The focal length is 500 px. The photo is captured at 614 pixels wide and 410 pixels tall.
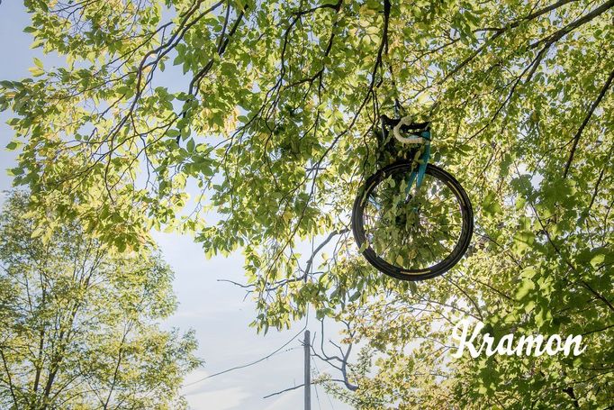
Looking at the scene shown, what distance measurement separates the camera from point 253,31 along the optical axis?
5332 mm

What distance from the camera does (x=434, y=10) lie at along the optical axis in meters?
4.75

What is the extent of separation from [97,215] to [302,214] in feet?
7.97

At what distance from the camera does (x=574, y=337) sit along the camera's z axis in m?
3.29

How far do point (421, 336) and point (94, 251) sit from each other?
31.1 feet

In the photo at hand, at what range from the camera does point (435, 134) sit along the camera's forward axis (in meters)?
6.30

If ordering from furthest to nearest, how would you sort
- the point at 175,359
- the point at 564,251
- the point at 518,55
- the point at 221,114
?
the point at 175,359, the point at 518,55, the point at 221,114, the point at 564,251

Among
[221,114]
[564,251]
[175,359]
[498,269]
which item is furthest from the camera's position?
[175,359]

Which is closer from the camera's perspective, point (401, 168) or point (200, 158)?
point (401, 168)

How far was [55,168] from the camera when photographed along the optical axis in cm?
522

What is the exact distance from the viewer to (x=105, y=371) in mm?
12297

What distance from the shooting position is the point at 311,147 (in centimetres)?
468

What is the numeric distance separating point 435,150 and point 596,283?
1862mm

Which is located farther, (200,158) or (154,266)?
(154,266)

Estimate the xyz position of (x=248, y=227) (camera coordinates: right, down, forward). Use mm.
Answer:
(-632, 241, 5309)

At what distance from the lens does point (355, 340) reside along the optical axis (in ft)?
30.6

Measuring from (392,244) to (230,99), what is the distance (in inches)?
94.1

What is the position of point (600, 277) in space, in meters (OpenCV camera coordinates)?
(1.73, 0.42, 2.92)

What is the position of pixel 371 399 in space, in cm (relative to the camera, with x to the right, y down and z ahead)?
(152, 458, 1167)

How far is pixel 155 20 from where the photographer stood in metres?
6.05

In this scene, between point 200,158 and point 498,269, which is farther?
point 498,269

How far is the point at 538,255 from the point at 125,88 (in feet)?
12.7

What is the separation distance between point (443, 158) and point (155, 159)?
3.25 metres
